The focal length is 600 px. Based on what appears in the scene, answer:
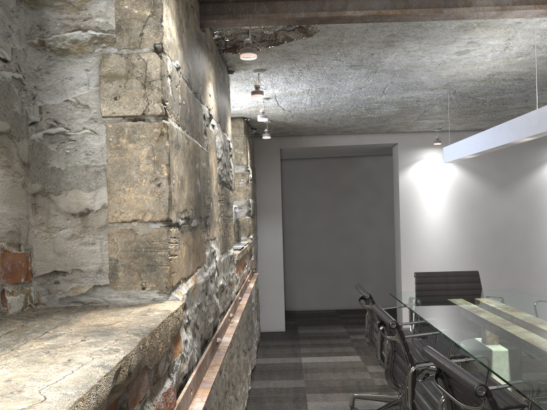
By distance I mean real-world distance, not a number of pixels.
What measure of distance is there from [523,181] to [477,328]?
413 centimetres

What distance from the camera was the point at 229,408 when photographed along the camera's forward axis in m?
2.91

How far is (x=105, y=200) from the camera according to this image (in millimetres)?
1592

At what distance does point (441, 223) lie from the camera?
6595mm

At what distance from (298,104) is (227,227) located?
1.85m

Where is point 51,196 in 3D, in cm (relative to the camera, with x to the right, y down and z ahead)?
(-58, -2, 159)

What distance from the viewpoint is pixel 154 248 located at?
159 centimetres

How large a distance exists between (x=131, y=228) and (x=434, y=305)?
2546 mm

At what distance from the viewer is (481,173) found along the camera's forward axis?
6592 mm

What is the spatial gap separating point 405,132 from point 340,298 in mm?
2491

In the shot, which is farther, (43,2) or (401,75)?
(401,75)

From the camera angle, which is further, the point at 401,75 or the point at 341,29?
the point at 401,75

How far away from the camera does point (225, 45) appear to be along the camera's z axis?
3.13m

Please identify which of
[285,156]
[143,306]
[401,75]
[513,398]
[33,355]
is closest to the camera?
[33,355]

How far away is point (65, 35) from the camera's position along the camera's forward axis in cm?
160

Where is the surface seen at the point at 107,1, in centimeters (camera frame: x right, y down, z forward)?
(-43, -53, 160)

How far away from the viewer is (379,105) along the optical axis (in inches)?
192

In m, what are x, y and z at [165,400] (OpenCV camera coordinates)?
(-0.24, 0.44, 1.33)

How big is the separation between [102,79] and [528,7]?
1684 mm

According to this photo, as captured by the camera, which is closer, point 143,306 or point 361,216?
point 143,306

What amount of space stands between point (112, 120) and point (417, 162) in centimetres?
541

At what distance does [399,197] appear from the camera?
21.7 feet

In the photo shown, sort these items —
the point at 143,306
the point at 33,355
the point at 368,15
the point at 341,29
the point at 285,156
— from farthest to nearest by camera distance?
the point at 285,156 → the point at 341,29 → the point at 368,15 → the point at 143,306 → the point at 33,355
